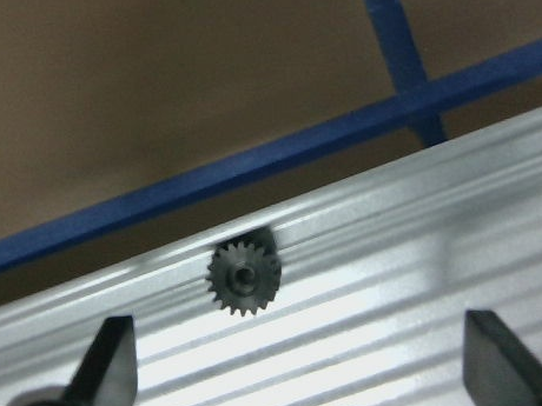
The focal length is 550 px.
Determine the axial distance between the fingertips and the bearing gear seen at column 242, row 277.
0.6 centimetres
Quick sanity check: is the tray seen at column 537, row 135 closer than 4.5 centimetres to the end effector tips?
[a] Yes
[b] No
[b] No
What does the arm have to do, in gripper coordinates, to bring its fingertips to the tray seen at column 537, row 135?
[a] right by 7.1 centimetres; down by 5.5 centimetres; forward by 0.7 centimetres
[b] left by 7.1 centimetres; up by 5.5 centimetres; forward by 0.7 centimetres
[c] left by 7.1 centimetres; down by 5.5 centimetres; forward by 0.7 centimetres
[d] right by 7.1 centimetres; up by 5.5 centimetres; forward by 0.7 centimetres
[d] right by 7.1 centimetres; up by 5.5 centimetres; forward by 0.7 centimetres
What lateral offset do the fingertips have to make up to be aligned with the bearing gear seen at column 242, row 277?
left by 1.6 centimetres
